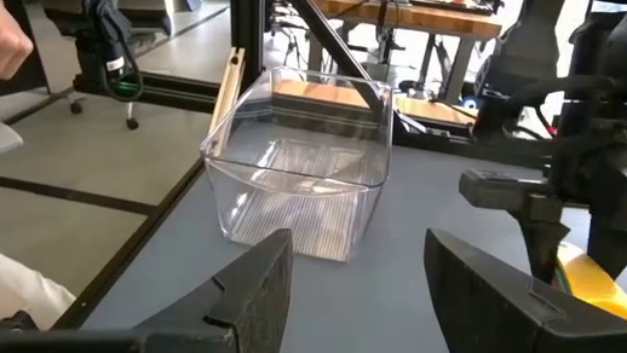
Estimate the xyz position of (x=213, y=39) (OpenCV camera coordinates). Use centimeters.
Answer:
(-90.0, -124.3, 363.5)

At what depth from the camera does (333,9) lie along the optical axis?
152.0 cm

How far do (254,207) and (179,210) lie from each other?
0.113 m

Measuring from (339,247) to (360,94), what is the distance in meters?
0.228

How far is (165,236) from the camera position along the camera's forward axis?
37.9cm

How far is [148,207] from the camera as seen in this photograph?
170.4 centimetres

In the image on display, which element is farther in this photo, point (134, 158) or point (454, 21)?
point (134, 158)

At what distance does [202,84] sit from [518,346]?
2.052ft

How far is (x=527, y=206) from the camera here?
0.869 feet

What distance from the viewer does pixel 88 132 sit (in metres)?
2.234

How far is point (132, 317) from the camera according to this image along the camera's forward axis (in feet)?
0.991

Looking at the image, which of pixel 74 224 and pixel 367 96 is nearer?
pixel 367 96

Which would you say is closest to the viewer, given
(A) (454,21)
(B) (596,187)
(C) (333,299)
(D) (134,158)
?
(B) (596,187)

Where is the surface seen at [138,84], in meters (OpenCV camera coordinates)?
(-0.272, -0.144, 0.628)

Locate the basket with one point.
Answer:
(303, 166)

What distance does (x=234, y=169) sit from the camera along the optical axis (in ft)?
1.021

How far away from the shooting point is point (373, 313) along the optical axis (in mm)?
319

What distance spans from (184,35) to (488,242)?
3.780 m
